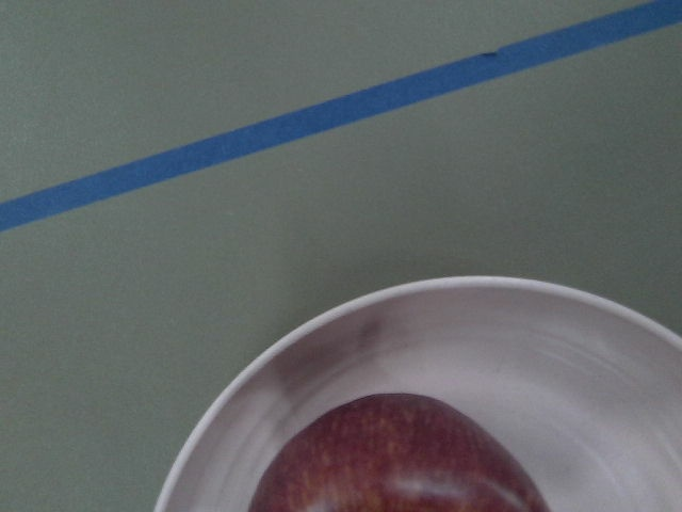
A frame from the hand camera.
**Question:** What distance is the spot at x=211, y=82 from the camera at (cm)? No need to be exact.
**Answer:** Approximately 18 cm

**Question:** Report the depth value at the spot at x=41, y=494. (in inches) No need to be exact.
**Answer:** Approximately 7 in

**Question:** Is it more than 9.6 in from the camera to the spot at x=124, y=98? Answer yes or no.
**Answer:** No

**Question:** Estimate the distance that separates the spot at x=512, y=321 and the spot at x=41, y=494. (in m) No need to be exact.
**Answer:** Approximately 0.17 m

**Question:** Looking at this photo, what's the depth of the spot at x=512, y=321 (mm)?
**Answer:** Approximately 153 mm

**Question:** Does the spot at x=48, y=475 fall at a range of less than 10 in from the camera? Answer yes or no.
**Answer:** Yes

